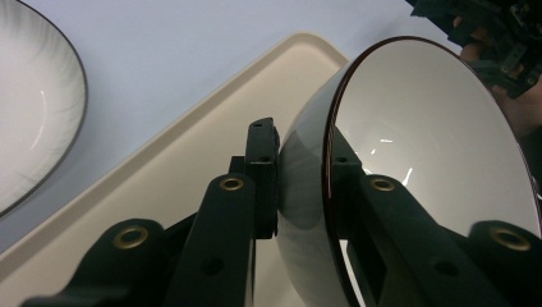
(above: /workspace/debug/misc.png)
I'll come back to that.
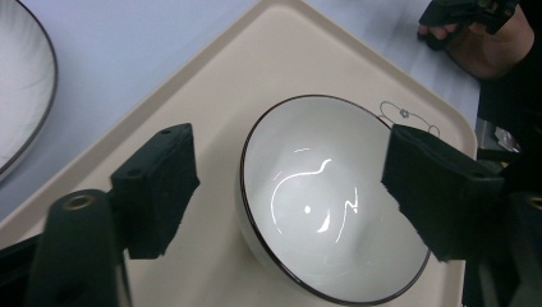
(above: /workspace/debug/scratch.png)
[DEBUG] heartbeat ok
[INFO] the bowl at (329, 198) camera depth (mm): 195
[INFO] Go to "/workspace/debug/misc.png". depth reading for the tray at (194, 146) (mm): 211
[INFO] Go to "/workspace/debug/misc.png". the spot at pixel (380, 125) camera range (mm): 161
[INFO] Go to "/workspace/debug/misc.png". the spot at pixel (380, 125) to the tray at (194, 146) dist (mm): 133
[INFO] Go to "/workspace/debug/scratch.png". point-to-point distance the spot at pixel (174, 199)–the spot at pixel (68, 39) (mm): 192
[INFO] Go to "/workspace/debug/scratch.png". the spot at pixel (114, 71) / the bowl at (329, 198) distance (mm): 181
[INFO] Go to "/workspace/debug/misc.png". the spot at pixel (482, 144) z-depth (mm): 145
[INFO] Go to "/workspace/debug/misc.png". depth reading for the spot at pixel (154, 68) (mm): 230
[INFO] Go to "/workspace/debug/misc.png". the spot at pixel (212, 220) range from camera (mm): 62
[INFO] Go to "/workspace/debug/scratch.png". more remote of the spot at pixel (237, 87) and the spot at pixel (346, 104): spot at pixel (237, 87)
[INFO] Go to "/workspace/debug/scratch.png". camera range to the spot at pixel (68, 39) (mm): 200
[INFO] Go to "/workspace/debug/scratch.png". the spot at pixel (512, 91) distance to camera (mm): 337
